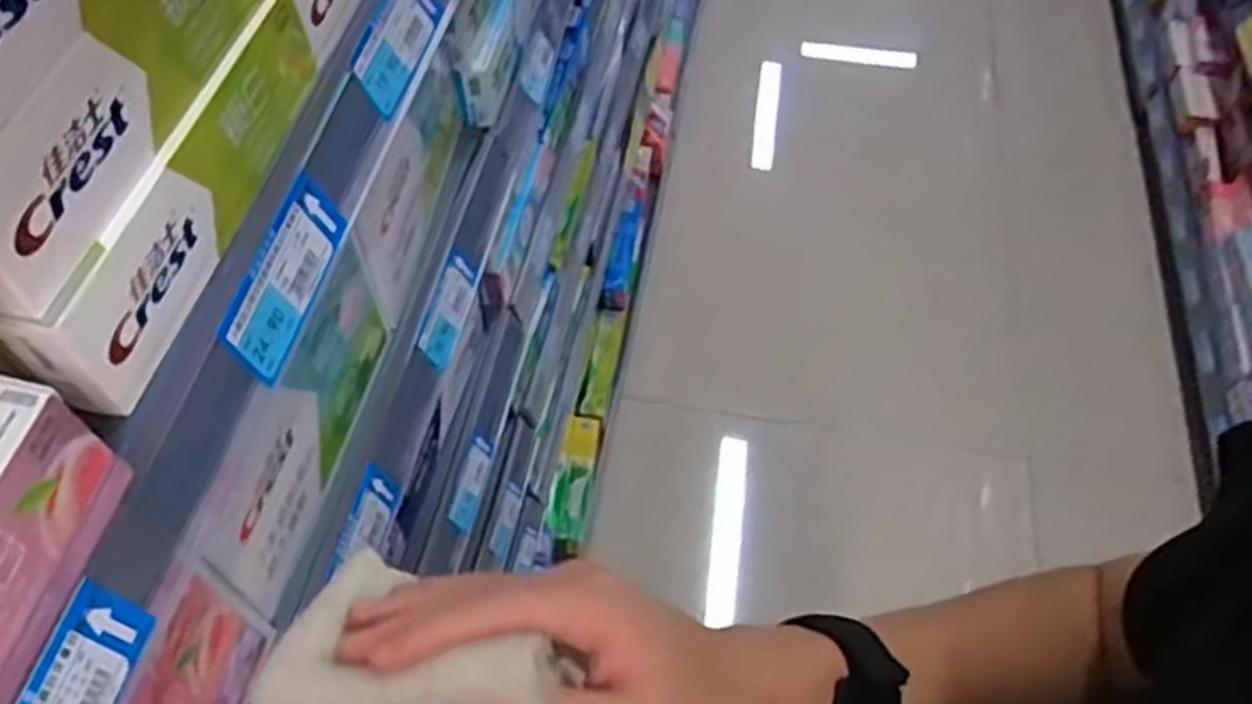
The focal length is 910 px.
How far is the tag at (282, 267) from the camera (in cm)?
41.7
